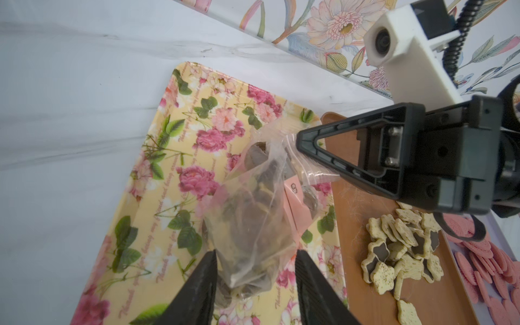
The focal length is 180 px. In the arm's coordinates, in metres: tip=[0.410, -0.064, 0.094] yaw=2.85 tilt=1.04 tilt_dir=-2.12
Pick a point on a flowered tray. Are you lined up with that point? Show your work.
Flowered tray: at (210, 110)
Going straight down, the gripper lands at: (221, 265)
Gap right in the image ~ -0.029 m
Gap up in the image ~ 0.154 m
Image right, in the arm's axes = (cos(yaw), sin(yaw)) = (cos(2.85), sin(2.85)) = (-0.958, 0.287)
Image up, in the arm's axes = (-sin(yaw), cos(yaw)) = (-0.287, -0.958)
Move = gap right * image right + gap up * image up = -0.029 * (-0.958, 0.287) + 0.154 * (-0.287, -0.958) = (-0.016, -0.156) m
Target = tip + move = (0.410, -0.064) + (-0.016, -0.156) = (0.394, -0.220) m
Distance to move = sqrt((-0.016)**2 + (-0.156)**2) = 0.157 m
Lined up (within 0.02 m)? 0.157 >= 0.02, so no
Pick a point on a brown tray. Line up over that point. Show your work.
Brown tray: at (439, 299)
Going straight down, the gripper lands at: (221, 265)
Gap right in the image ~ 0.296 m
Gap up in the image ~ -0.037 m
Image right, in the arm's axes = (cos(yaw), sin(yaw)) = (cos(2.85), sin(2.85)) = (-0.958, 0.287)
Image up, in the arm's axes = (-sin(yaw), cos(yaw)) = (-0.287, -0.958)
Move = gap right * image right + gap up * image up = 0.296 * (-0.958, 0.287) + (-0.037) * (-0.287, -0.958) = (-0.273, 0.120) m
Target = tip + move = (0.410, -0.064) + (-0.273, 0.120) = (0.137, 0.056) m
Distance to move = sqrt((-0.273)**2 + 0.120**2) = 0.298 m
Lined up before the move (within 0.02 m)? 0.298 >= 0.02, so no
